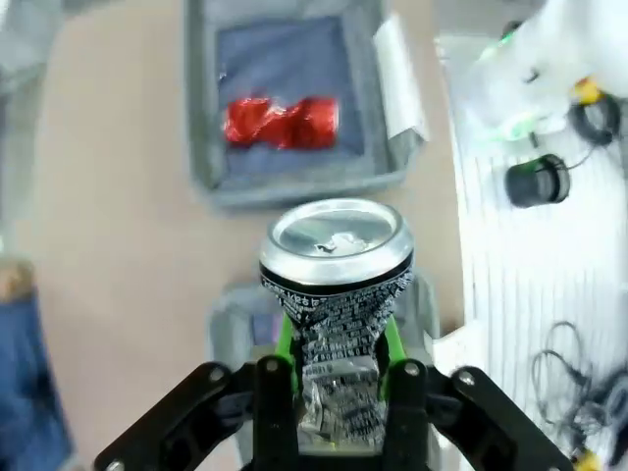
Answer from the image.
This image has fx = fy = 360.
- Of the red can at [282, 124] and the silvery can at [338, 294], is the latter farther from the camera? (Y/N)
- N.
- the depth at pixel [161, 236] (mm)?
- About 413 millimetres.
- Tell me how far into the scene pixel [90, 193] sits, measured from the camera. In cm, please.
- About 41.2 centimetres.
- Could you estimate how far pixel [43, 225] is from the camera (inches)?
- About 16.1 inches.
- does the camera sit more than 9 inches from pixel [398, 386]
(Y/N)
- N.
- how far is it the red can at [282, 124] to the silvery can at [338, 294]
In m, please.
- About 0.306 metres.
